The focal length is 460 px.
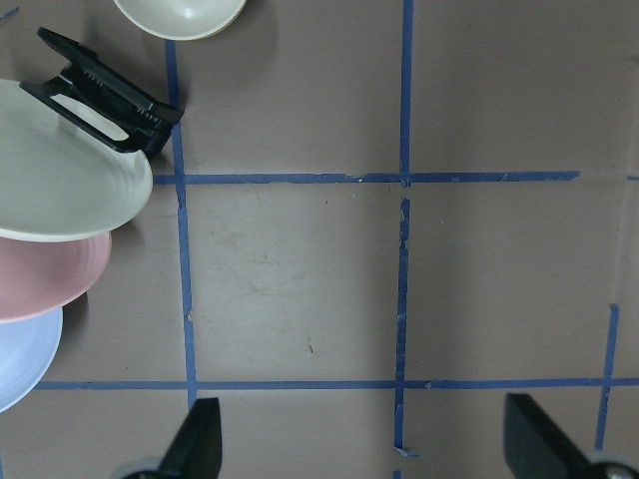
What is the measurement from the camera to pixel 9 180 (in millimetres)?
385

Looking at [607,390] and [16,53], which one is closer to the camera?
[16,53]

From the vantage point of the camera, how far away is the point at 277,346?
1.736 ft

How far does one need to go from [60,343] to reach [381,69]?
18.47 inches

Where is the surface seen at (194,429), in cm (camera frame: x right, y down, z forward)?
(-3.5, 5.2, 12.5)

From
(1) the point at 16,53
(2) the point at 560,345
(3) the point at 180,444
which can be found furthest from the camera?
(2) the point at 560,345

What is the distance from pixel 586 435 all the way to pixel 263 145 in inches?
20.02

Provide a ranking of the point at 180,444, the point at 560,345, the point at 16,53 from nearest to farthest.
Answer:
the point at 180,444 → the point at 16,53 → the point at 560,345

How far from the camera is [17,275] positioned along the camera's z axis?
16.72 inches

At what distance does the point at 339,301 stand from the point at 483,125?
243mm

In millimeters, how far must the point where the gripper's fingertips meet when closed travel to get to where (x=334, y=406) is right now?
407

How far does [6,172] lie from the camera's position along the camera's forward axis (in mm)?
389

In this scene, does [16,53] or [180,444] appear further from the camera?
[16,53]

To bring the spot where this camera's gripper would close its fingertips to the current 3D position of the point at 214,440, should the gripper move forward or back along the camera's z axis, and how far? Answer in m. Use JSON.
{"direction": "back", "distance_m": 0.022}

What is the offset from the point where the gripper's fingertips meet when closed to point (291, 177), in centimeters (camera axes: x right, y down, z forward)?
(-4.7, -12.4, 33.0)

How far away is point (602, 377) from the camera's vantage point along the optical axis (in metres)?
0.534

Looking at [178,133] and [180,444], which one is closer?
[180,444]

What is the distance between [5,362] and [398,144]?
0.482 metres

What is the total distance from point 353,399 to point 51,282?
34.3 centimetres

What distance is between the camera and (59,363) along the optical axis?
21.03 inches

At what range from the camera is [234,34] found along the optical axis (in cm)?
46.3

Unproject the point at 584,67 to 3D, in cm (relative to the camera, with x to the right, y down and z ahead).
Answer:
(26.4, -17.3, 46.5)

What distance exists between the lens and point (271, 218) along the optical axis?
19.67 inches

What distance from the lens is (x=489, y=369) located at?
1.750 ft

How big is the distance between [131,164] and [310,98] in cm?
18.9

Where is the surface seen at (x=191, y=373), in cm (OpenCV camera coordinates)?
(-15.4, 15.7, 53.6)

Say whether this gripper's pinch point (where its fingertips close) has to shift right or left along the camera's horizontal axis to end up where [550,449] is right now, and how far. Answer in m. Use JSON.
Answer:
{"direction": "right", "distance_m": 0.045}
